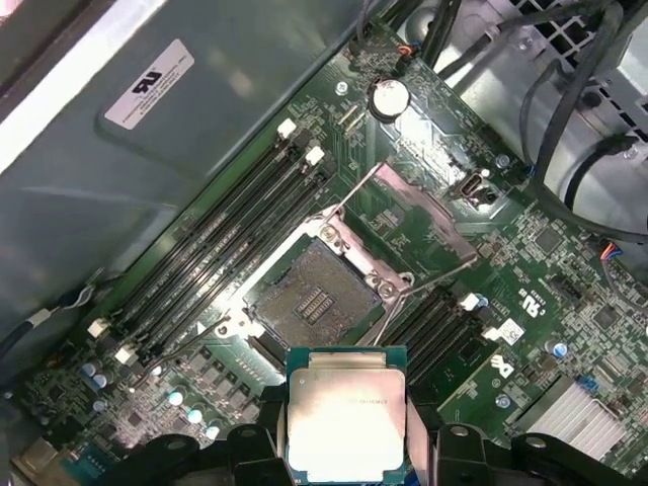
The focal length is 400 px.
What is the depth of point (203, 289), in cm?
23.1
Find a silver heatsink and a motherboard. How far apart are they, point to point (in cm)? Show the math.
Silver heatsink: at (565, 414), depth: about 22.8 cm
Motherboard: at (377, 218), depth: about 23.2 cm
Difference across the image: about 15.7 cm
Depth difference = 23.2 - 22.8 = 0.4 cm
Straight-line distance = sqrt(difference across the image^2 + depth difference^2) = sqrt(15.7^2 + 0.4^2) = 15.7 cm
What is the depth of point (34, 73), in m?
0.080
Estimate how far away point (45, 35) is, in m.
0.079
